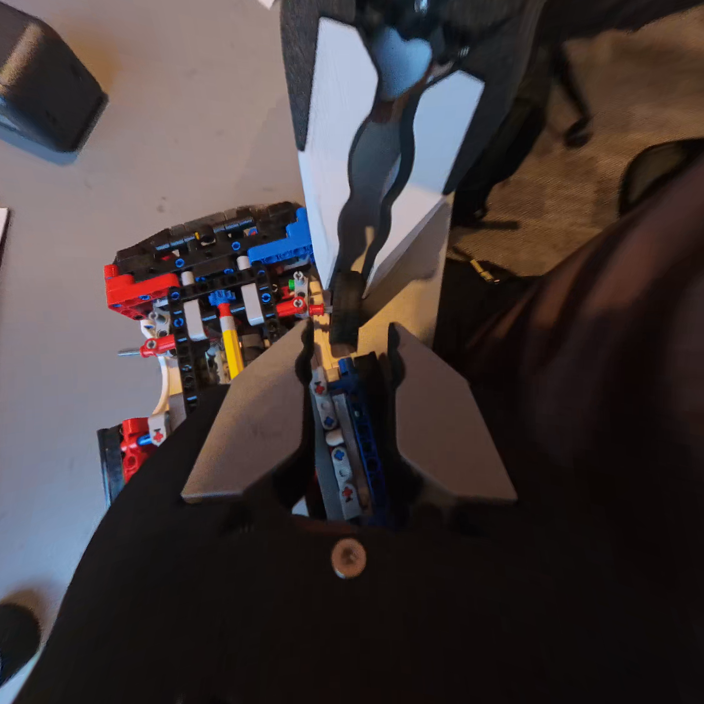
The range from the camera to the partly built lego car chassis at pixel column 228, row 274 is one hundred sixty-two millimetres.
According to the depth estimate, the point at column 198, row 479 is sixty-six millimetres from the camera.
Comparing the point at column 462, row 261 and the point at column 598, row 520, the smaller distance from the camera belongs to the point at column 598, row 520.
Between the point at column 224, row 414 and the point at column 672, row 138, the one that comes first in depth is the point at column 224, row 414.
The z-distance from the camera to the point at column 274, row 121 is two hundred twenty-one millimetres.
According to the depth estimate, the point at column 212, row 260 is one hundred sixty-one millimetres from the camera.
